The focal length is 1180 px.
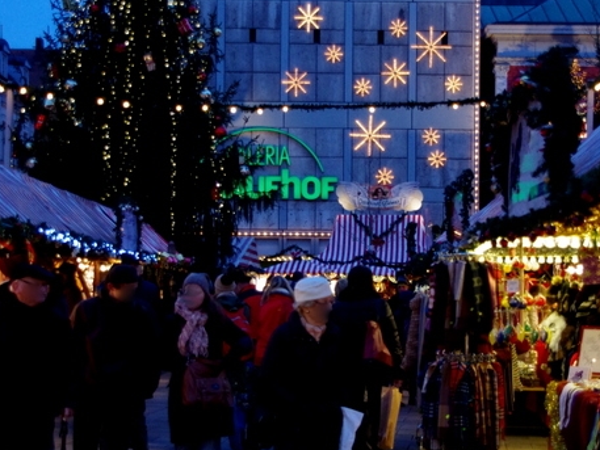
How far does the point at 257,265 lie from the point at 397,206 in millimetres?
5671

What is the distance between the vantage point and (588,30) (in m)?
43.5

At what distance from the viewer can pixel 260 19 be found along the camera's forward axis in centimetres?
4162

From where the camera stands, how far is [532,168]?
10.7m

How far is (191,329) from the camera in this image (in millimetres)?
7792

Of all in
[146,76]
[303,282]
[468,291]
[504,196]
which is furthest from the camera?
[146,76]

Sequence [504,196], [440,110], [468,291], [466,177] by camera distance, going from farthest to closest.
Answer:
[440,110] > [466,177] > [504,196] > [468,291]

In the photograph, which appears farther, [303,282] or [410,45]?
[410,45]

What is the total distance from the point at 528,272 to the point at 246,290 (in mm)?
7006

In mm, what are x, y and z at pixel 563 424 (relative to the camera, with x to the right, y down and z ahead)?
(1760, 1331, 7814)

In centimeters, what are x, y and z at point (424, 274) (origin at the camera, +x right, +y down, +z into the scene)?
(214, 86, 2028)

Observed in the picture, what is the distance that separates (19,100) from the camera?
23.3 metres

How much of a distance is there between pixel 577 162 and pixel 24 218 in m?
6.51

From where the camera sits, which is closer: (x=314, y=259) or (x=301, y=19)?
(x=314, y=259)

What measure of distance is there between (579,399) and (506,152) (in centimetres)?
599

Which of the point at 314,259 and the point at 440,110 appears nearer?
the point at 314,259

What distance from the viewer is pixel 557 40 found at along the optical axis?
43.7 meters

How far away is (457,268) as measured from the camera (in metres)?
10.2

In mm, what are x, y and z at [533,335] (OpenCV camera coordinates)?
(2715, 1280, 13642)

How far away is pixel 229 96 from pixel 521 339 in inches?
552

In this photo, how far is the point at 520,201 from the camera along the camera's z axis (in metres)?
11.5

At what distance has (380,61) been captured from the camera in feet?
137

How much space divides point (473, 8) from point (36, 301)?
36300 mm
